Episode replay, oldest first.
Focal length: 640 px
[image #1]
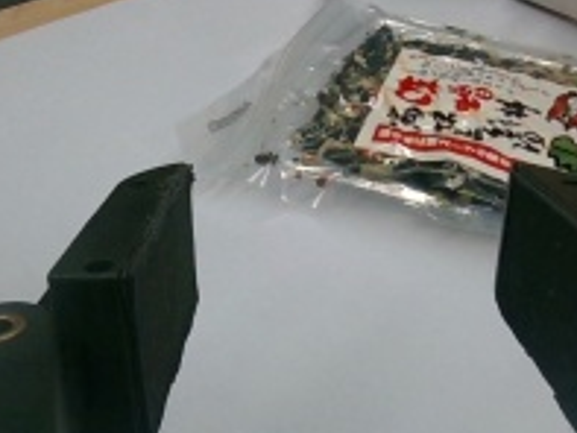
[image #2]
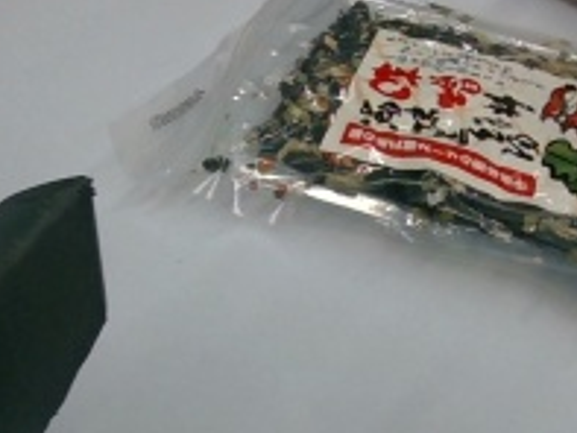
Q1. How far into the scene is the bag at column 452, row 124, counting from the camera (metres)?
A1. 0.266 m

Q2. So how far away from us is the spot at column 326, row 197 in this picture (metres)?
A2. 0.237 m

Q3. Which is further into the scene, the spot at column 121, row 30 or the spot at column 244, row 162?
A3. the spot at column 121, row 30

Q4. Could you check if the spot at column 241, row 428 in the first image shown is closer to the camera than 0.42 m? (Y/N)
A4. Y

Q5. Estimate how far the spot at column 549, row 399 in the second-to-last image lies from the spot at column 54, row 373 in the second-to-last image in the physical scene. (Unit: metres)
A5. 0.192 m

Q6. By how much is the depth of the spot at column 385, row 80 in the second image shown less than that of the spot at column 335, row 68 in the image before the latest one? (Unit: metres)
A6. 0.056 m

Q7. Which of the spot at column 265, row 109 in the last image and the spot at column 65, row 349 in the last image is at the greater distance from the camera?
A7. the spot at column 265, row 109 in the last image

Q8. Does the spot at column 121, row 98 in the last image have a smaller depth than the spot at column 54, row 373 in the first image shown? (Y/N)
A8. N

